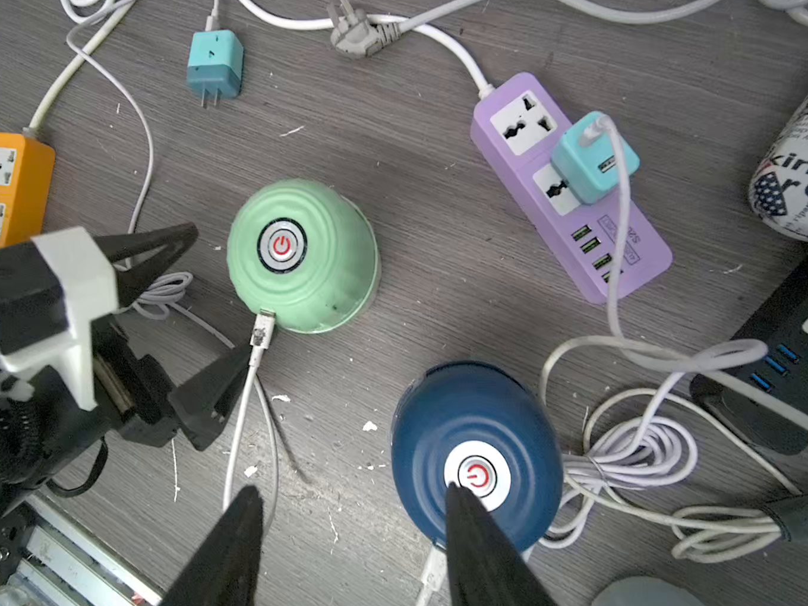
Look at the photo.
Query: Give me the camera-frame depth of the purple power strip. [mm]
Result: It's about 284 mm away.
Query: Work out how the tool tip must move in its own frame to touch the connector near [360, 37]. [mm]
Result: Head 4 mm left, 105 mm up and 306 mm forward.
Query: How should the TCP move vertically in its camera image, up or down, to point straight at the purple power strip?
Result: The gripper should go up.
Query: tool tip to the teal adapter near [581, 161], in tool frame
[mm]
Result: It needs 124 mm right, 42 mm up and 169 mm forward.
